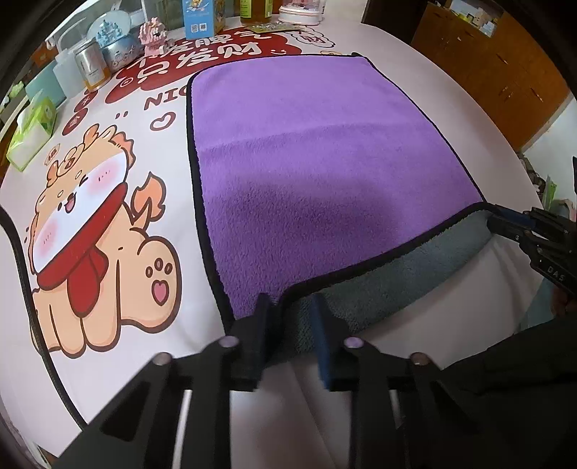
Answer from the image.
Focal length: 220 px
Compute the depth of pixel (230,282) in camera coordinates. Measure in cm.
About 13.1 centimeters
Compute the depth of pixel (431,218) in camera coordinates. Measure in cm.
About 16.1 centimeters
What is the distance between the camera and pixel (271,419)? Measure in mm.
About 108 millimeters
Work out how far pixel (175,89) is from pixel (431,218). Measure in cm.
About 31.7 centimeters
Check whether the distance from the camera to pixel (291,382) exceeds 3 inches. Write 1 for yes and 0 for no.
1
